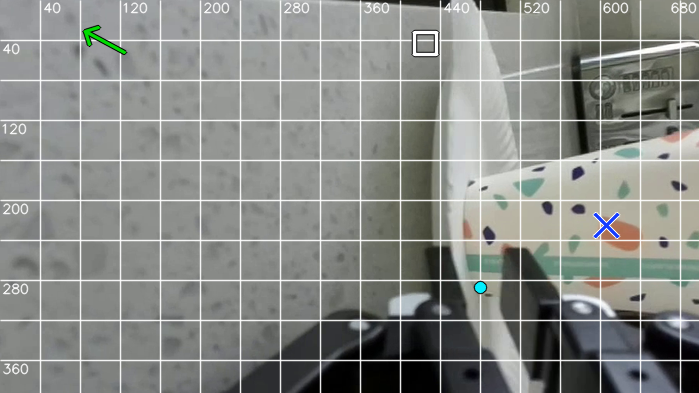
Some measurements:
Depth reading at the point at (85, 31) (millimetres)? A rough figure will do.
around 91 mm
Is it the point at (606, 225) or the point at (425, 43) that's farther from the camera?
the point at (425, 43)
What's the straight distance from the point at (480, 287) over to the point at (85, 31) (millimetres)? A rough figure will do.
around 178 mm
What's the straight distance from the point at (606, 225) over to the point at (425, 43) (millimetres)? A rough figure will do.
around 109 mm
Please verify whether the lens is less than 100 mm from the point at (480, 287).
no
